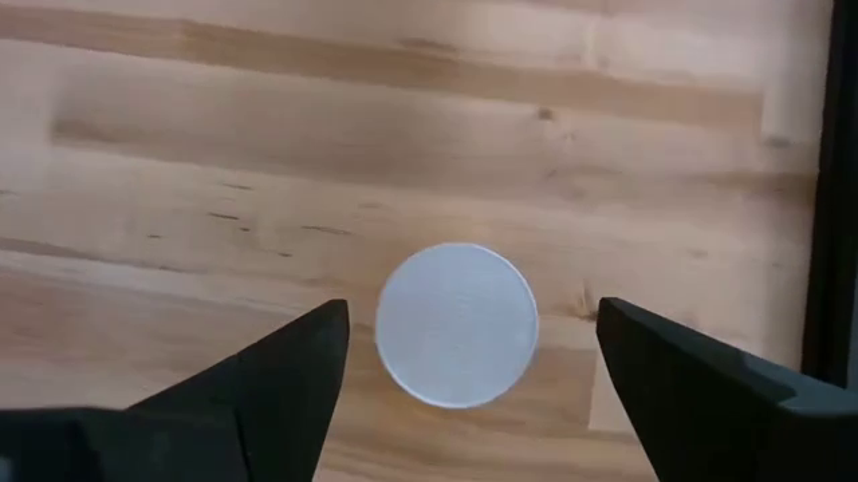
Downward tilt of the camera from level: 87°
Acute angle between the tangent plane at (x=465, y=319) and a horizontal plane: 1°
